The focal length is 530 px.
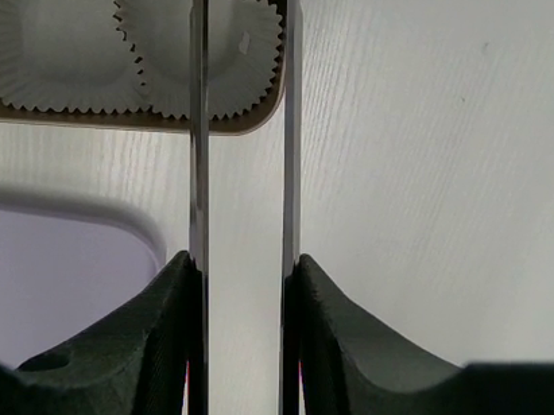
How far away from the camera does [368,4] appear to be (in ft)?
0.83

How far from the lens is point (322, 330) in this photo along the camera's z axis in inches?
3.99

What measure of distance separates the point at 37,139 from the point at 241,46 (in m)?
0.11

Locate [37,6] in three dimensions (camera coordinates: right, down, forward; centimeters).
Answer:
(-10.6, -8.9, 22.7)

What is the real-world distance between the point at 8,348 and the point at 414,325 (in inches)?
10.26

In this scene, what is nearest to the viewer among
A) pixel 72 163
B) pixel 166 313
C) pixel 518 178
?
pixel 166 313

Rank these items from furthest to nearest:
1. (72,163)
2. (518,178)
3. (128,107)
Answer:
(518,178)
(72,163)
(128,107)

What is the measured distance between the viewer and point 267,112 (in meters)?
0.22

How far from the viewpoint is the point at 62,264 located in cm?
29.3

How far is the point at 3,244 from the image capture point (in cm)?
28.2

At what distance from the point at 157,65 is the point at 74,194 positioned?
8.7 cm

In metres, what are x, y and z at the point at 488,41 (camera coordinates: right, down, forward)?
(0.108, -0.085, 0.273)

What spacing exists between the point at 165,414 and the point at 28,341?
0.828ft

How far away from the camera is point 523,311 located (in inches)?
14.62

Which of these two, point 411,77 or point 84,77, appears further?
point 411,77

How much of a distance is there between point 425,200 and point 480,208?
37 mm

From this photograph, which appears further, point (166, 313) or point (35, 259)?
point (35, 259)

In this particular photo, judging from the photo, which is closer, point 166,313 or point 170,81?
point 166,313

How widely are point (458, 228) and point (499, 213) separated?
0.03 metres

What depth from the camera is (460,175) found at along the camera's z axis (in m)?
0.31

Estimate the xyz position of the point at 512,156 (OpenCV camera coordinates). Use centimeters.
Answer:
(13.6, -2.9, 30.9)

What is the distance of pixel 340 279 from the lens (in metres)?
0.33

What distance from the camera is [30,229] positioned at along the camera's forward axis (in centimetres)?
28.0
